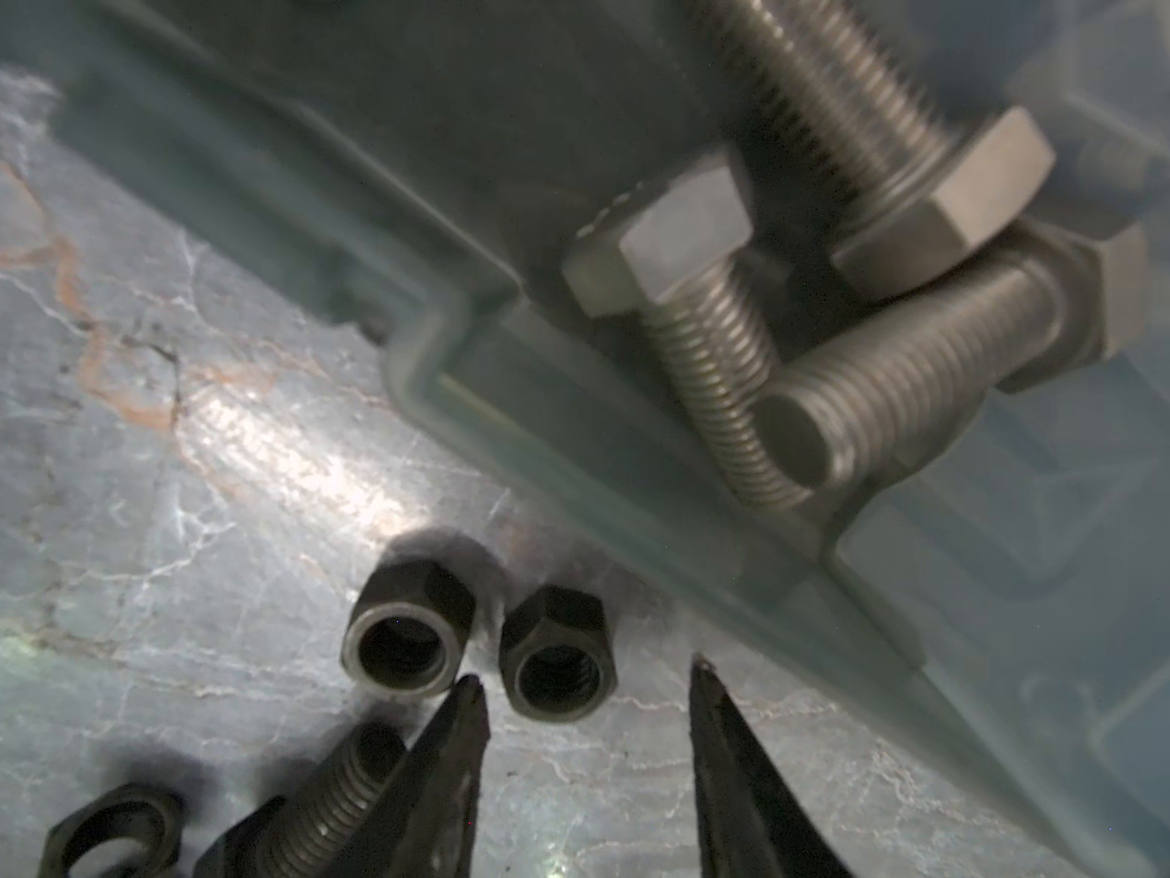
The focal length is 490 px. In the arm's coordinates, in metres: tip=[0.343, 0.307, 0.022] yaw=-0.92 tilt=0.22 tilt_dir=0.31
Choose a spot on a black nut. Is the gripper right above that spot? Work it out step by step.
Black nut: at (559, 657)
Going straight down, the gripper lands at: (600, 713)
Error right in the picture ≈ -0.008 m
Error up in the picture ≈ 0.006 m
Picture right, in the arm's axes = (cos(yaw), sin(yaw)) = (cos(-0.92), sin(-0.92)) = (0.606, -0.796)
Picture up, in the arm's axes = (-sin(yaw), cos(yaw)) = (0.796, 0.606)
Move = error right × picture right + error up × picture up = -0.008 × (0.606, -0.796) + 0.006 × (0.796, 0.606) = (0.000, 0.010) m
Goal = tip + move = (0.343, 0.307) + (0.000, 0.010) = (0.343, 0.317) m
Distance to move = √(0.000² + 0.010²) = 0.010 m
Lined up (within 0.02 m)? 0.010 < 0.02, so yes
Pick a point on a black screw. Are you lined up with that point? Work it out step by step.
Black screw: at (334, 798)
Going straight down, the gripper lands at: (600, 713)
Error right in the picture ≈ -0.050 m
Error up in the picture ≈ -0.013 m
Picture right, in the arm's axes = (cos(yaw), sin(yaw)) = (cos(-0.92), sin(-0.92)) = (0.606, -0.796)
Picture up, in the arm's axes = (-sin(yaw), cos(yaw)) = (0.796, 0.606)
Move = error right × picture right + error up × picture up = -0.050 × (0.606, -0.796) + (-0.013) × (0.796, 0.606) = (-0.041, 0.032) m
Goal = tip + move = (0.343, 0.307) + (-0.041, 0.032) = (0.302, 0.339) m
Distance to move = √((-0.041)² + 0.032²) = 0.052 m
Lined up (within 0.02 m)? 0.052 ≥ 0.02, so no
